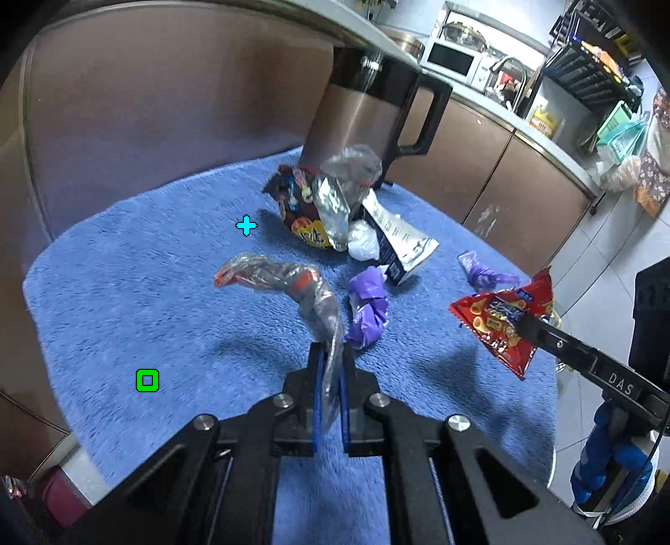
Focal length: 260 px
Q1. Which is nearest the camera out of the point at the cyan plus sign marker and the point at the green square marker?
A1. the point at the green square marker

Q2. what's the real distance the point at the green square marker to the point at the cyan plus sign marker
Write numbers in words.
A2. eight inches

